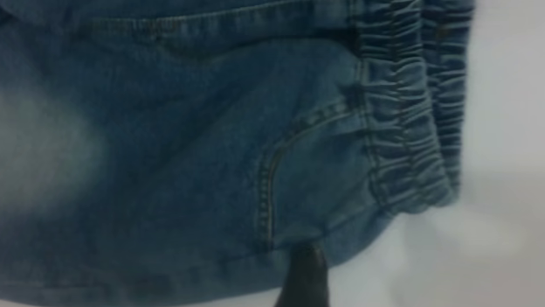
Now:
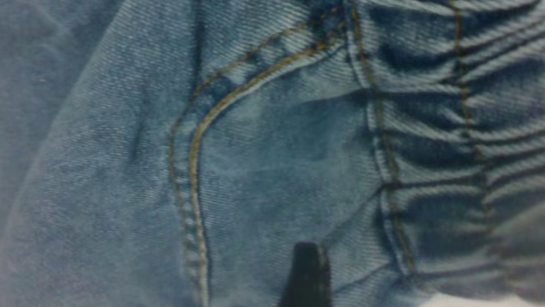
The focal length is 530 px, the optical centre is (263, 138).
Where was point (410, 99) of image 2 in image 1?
[382, 132]
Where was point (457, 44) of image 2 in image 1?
[400, 111]
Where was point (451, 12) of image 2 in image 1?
[398, 100]
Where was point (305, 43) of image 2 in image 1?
[343, 108]
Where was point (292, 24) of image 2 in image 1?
[339, 101]
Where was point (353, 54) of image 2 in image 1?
[362, 114]
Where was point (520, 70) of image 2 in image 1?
[421, 122]
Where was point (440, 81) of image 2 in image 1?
[394, 124]
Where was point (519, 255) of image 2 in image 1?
[421, 190]
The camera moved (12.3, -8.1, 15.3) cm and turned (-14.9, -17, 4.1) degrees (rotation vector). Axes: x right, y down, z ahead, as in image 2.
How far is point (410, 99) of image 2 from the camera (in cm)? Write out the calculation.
Match in image 1: (382, 132)
Lens distortion: small
With the camera's turn undone = (382, 132) rotated by (14.9, 17, -4.1) degrees = (569, -37)
Shift in x = 569 - 410 = 159 px
Pixels from centre = 569 - 263 = 306 px
Depth = (focal length × move right - pixels from centre × move ahead) / shift = (530 × 12.3 - 306 × 15.3) / 159 = (6519 - 4681.8) / 159 = 1837.2 / 159 = 11.6 cm
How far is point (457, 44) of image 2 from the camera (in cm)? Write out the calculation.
Match in image 1: (400, 111)
Lens distortion: small
With the camera's turn undone = (400, 111) rotated by (14.9, 17, -4.1) degrees = (594, -66)
Shift in x = 594 - 457 = 137 px
Pixels from centre = 594 - 263 = 331 px
Depth = (focal length × move right - pixels from centre × move ahead) / shift = (530 × 12.3 - 331 × 15.3) / 137 = (6519 - 5064.3) / 137 = 1454.7 / 137 = 10.6 cm
